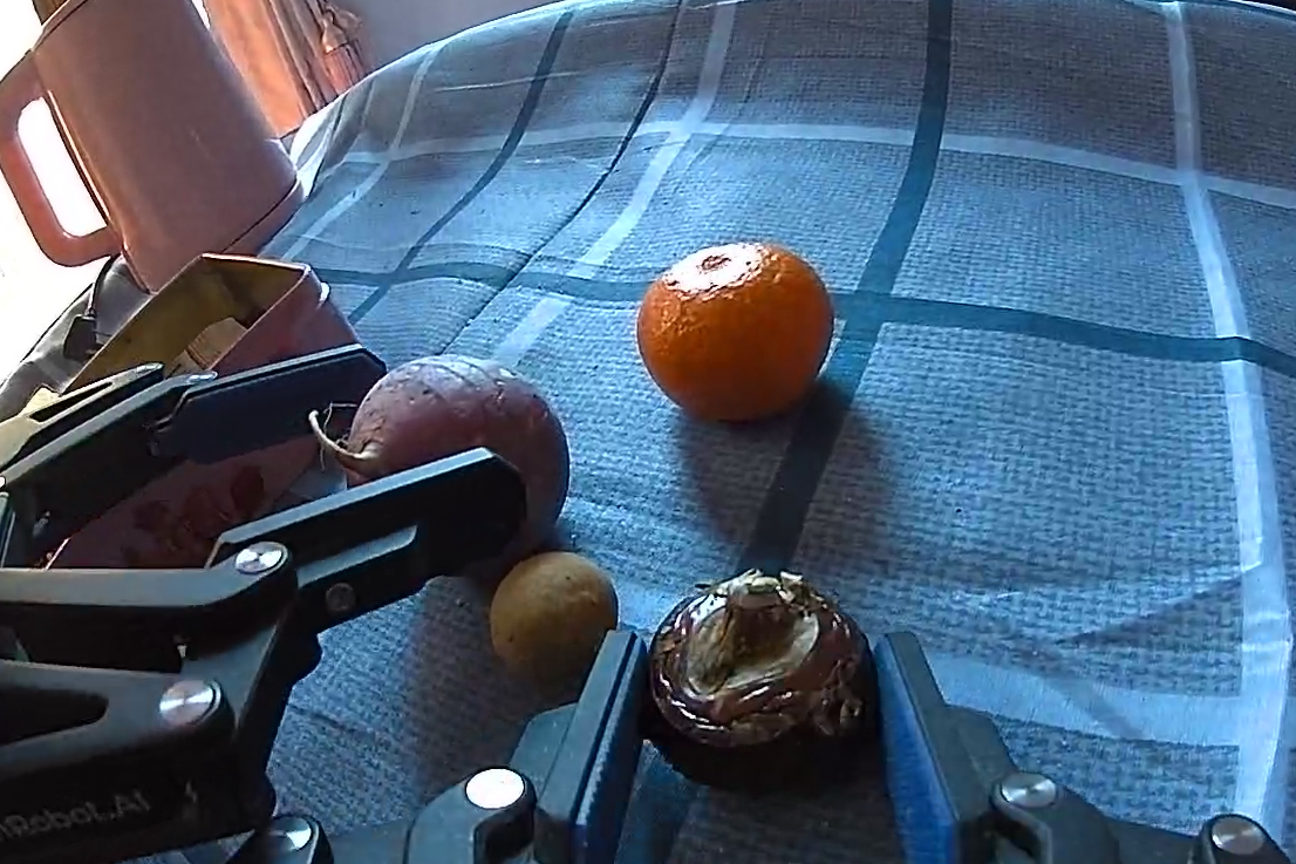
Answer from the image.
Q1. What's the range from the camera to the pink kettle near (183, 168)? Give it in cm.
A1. Estimated at 31.5 cm.

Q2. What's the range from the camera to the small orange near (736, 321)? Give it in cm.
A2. Estimated at 15.9 cm.

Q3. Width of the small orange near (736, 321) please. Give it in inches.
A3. 1.8 in

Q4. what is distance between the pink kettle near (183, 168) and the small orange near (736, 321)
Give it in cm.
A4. Roughly 41.6 cm.

